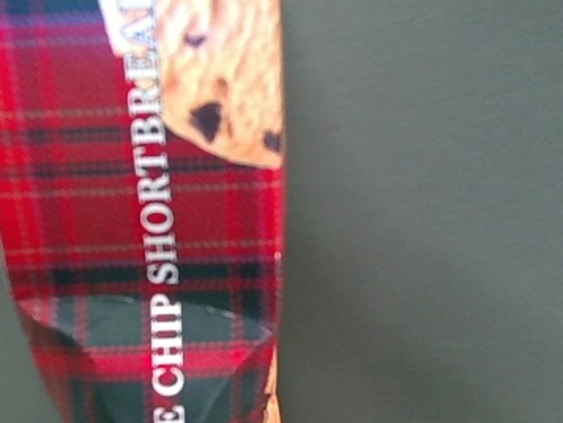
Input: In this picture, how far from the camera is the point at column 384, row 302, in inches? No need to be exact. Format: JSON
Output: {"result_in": 7}
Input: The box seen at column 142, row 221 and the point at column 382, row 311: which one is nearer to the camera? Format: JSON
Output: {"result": "box seen at column 142, row 221"}
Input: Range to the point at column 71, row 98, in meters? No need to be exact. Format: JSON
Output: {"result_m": 0.08}
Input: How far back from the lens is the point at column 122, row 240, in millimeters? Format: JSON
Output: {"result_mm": 85}
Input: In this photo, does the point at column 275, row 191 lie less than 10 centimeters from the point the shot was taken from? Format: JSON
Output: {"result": true}
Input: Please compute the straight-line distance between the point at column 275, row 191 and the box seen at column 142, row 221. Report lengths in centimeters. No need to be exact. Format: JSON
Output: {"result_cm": 2}
